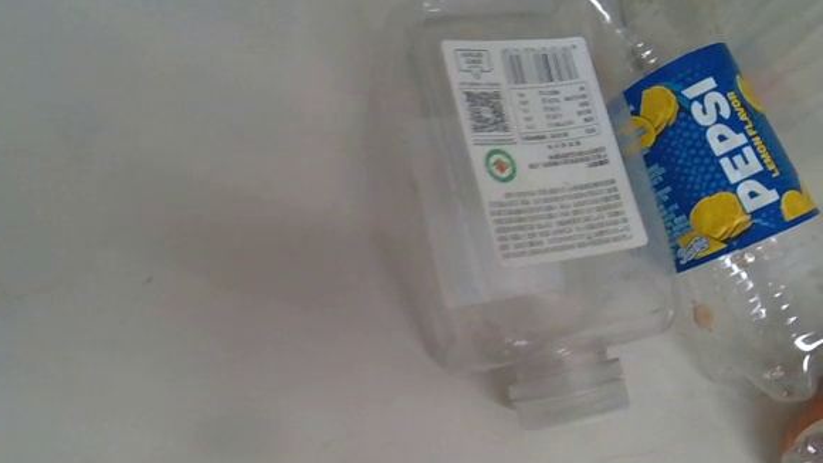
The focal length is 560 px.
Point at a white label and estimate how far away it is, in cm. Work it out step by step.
Pixel: (554, 185)
Endpoints: (512, 42), (575, 257)
Apparent span = √((575 - 512)² + (257 - 42)²) = 224 px
Real span ≈ 8.3 cm
Distance from the camera = focal length · real span / apparent span = 560 · 8.3 / 224 = 20.8 cm
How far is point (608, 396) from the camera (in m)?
0.191
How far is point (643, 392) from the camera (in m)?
0.241
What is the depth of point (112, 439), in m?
0.189
